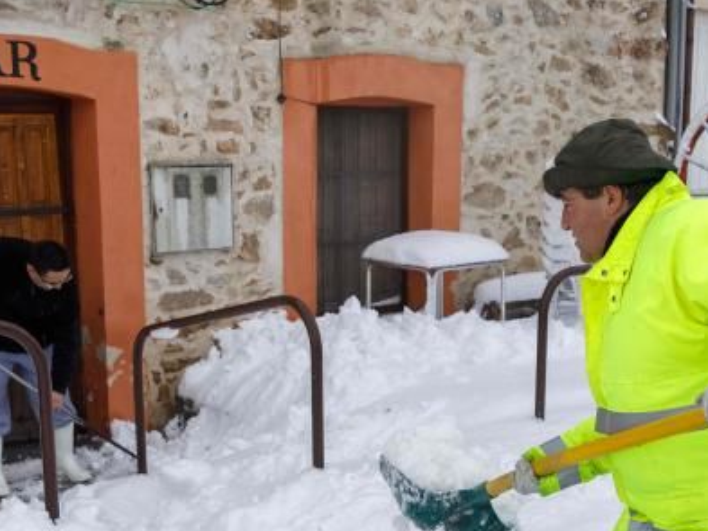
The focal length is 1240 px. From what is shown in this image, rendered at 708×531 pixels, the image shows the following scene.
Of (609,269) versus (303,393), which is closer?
(609,269)

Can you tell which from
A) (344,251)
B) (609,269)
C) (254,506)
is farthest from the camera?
(344,251)

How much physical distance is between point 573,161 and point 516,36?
554 centimetres

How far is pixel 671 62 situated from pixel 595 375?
21.5 ft

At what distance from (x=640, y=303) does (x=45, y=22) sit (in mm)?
4330

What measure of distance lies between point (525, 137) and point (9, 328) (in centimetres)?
477

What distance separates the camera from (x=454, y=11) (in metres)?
7.88

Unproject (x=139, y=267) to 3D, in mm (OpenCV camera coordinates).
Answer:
(-1132, 18, 6725)

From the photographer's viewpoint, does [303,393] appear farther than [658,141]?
No

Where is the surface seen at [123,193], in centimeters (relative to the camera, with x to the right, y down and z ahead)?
(-119, -36, 662)

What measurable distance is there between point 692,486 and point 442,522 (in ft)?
3.51

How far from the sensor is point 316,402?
5083 millimetres

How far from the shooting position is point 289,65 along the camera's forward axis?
23.5 feet

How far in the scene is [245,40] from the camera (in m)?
7.01

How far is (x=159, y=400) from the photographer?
685cm

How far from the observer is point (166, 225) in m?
6.80

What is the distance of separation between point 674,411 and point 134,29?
15.0 ft

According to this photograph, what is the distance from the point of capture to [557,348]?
7252 mm

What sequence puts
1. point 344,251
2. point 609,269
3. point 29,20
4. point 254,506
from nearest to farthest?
1. point 609,269
2. point 254,506
3. point 29,20
4. point 344,251

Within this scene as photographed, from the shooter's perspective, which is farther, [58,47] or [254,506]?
[58,47]

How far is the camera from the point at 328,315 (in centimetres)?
760

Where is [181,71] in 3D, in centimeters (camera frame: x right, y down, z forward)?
(-90, -102, 679)

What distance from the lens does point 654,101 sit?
8969 millimetres
